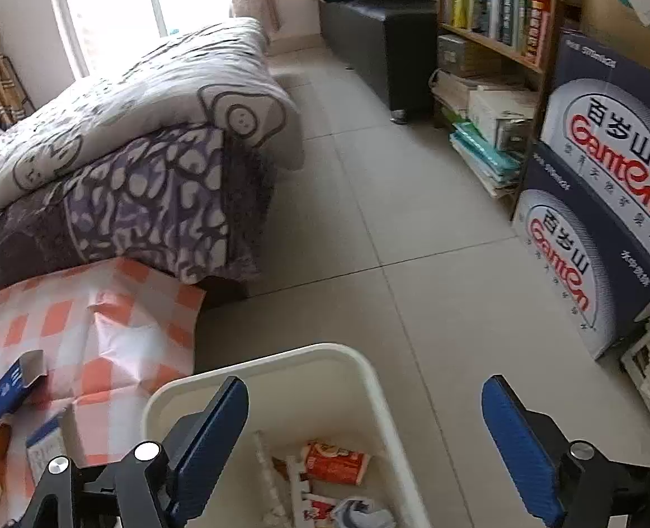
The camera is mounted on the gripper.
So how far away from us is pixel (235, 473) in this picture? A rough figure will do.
about 0.39 meters

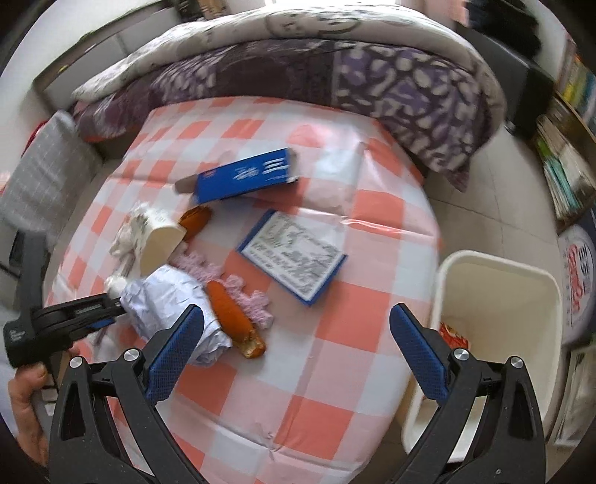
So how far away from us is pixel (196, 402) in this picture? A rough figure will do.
about 0.17 meters

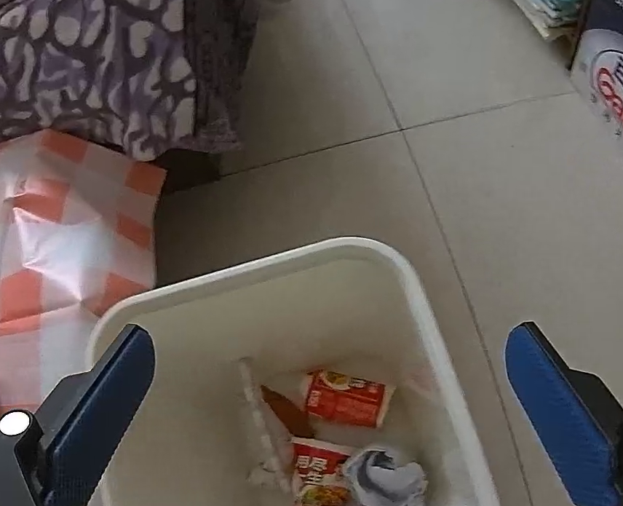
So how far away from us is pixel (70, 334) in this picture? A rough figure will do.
about 0.29 meters

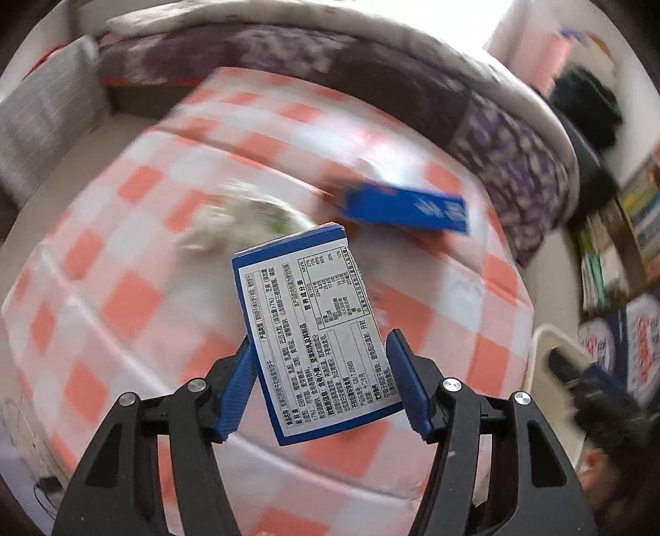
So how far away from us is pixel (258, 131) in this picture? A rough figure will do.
about 0.29 meters

